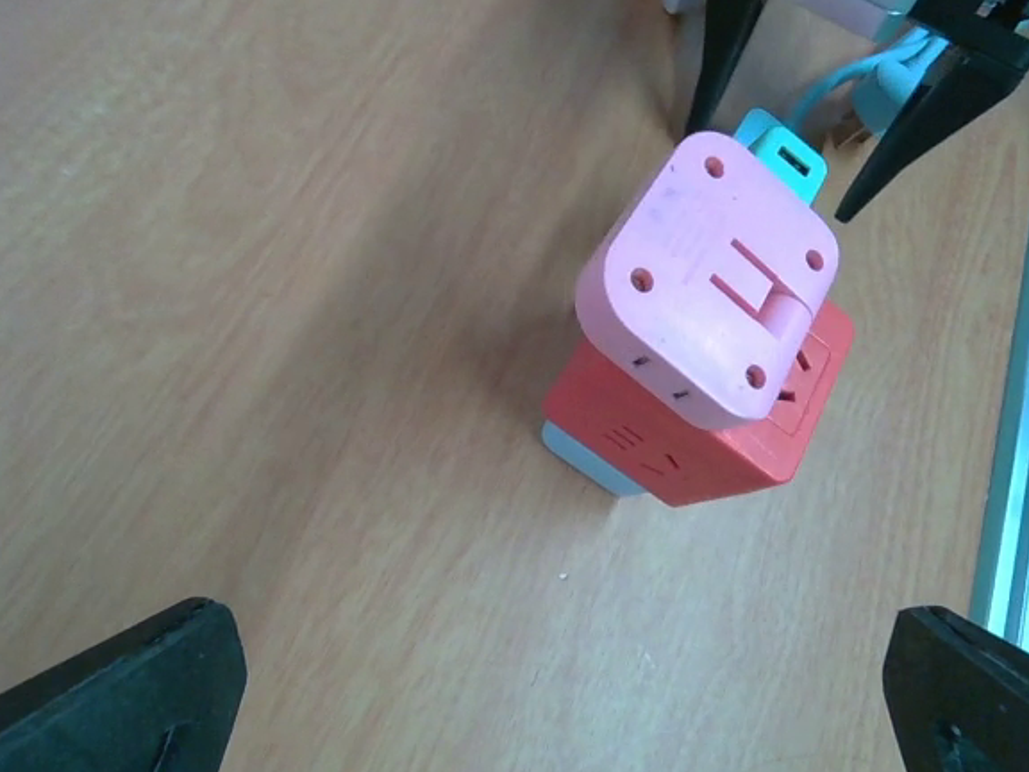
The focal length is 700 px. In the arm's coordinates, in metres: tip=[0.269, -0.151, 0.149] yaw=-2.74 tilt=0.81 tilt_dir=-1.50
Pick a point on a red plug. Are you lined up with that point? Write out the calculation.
Red plug: pixel (656, 447)
Going straight down, the gripper lands at: (424, 626)
Gap right in the image: about 0.053 m
Gap up in the image: about 0.050 m
Image right, in the arm's axes = (cos(yaw), sin(yaw)) = (cos(-2.74), sin(-2.74)) = (-0.920, -0.391)
Image up, in the arm's axes = (-sin(yaw), cos(yaw)) = (0.391, -0.920)
Move = gap right * image right + gap up * image up = 0.053 * (-0.920, -0.391) + 0.050 * (0.391, -0.920) = (-0.029, -0.067) m
Goal = tip + move = (0.269, -0.151) + (-0.029, -0.067) = (0.240, -0.218) m
Distance to move = sqrt((-0.029)^2 + (-0.067)^2) = 0.073 m
Lined up (within 0.02 m)? 0.073 >= 0.02, so no
